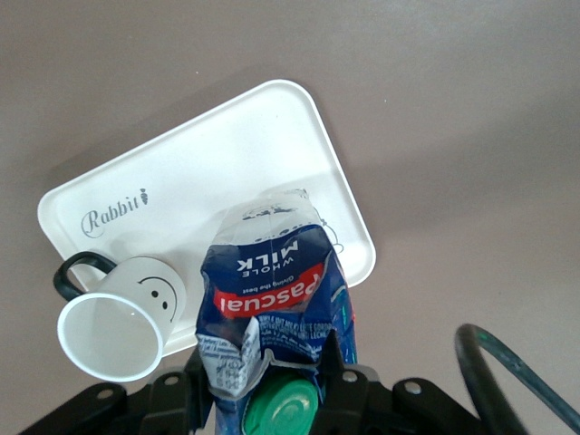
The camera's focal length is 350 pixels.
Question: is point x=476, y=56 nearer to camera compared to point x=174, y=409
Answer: No.

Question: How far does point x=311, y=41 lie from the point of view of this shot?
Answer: 30.9 cm.

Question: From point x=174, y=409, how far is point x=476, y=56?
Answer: 35.1 cm.

